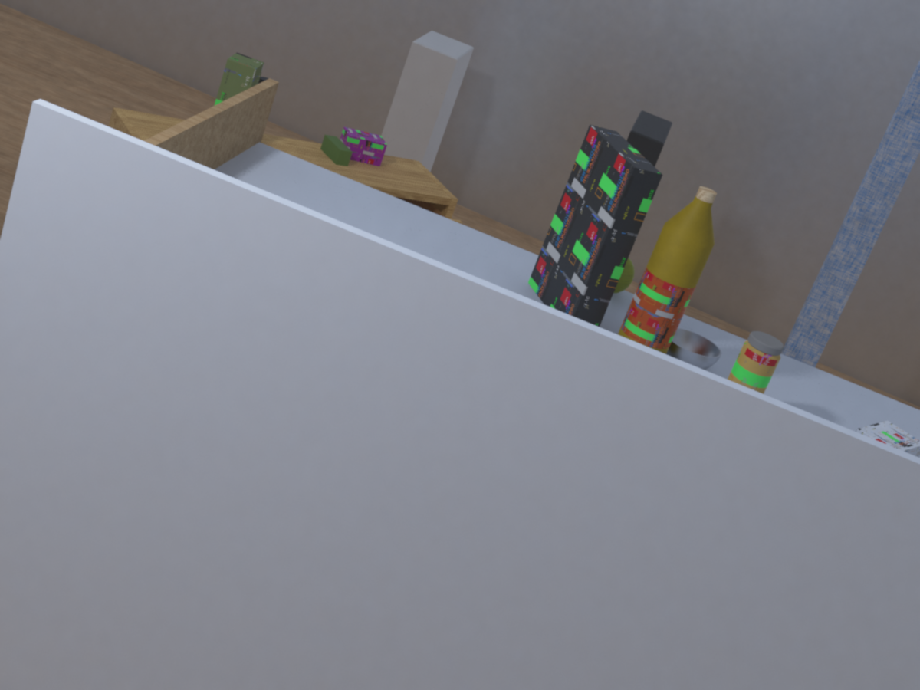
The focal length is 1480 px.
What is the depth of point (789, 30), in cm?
530.6
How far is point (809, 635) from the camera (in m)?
1.849
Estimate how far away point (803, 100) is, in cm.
536.3
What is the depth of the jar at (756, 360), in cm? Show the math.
Physical span ≈ 6.2 cm
Endpoints: (739, 352), (775, 369)
Apparent span = √((775 - 739)² + (369 - 352)²) = 40 px
Depth = focal length · physical span / apparent span = 1480 · 6.2 / 40 = 229.4 cm
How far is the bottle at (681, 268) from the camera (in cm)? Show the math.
Physical span ≈ 8.5 cm
Endpoints: (651, 256), (699, 276)
Apparent span = √((699 - 651)² + (276 - 256)²) = 52 px
Depth = focal length · physical span / apparent span = 1480 · 8.5 / 52 = 241.9 cm
